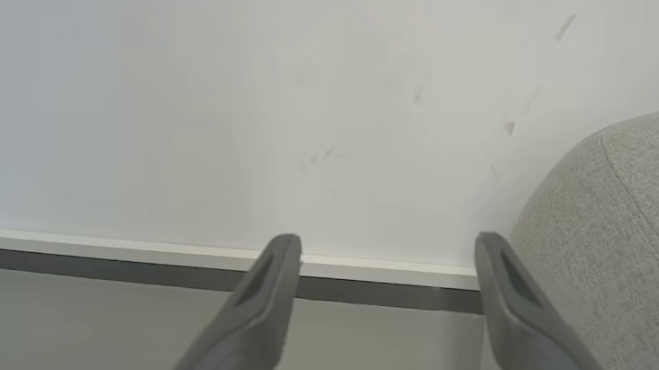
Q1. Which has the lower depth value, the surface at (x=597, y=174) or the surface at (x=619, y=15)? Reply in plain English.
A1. The surface at (x=597, y=174) is nearer.

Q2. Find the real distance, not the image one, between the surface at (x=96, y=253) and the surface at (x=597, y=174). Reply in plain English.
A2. About 59.1 cm, straight-line.

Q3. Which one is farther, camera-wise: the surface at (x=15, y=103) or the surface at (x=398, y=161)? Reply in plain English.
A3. That's the surface at (x=15, y=103).

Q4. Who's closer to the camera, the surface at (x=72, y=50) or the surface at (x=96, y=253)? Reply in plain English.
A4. Pretty sure it's the surface at (x=72, y=50).

